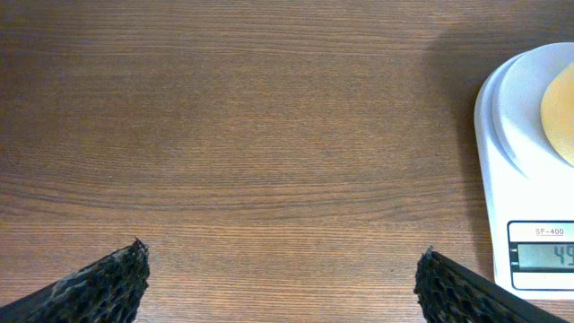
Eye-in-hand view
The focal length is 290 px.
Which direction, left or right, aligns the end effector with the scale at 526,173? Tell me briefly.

Right!

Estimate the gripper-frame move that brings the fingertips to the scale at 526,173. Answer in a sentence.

The gripper should go 7.9 inches right, 1.7 inches down and 5.6 inches forward.

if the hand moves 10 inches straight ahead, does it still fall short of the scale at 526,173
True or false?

False.

